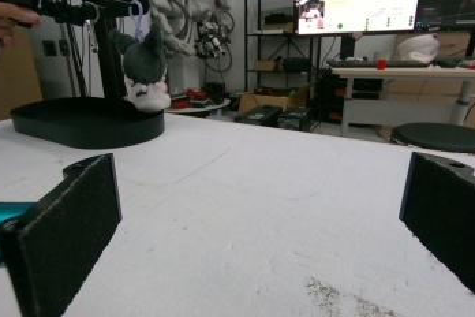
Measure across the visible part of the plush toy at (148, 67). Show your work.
Physical size ≈ 6.2 cm
Edges: (124, 72), (165, 65)
Apparent size = √((165 − 124)² + (72 − 65)²) = 42 px
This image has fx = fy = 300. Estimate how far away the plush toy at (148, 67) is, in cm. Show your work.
Distance from the camera = focal length × physical size / apparent size = 300 × 6.2 / 42 = 44.3 cm
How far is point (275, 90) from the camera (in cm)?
286.9
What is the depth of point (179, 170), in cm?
33.1
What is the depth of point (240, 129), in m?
0.47
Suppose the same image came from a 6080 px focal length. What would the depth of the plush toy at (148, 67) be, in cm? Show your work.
Distance from the camera = focal length × physical size / apparent size = 6080 × 6.2 / 42 = 897.5 cm
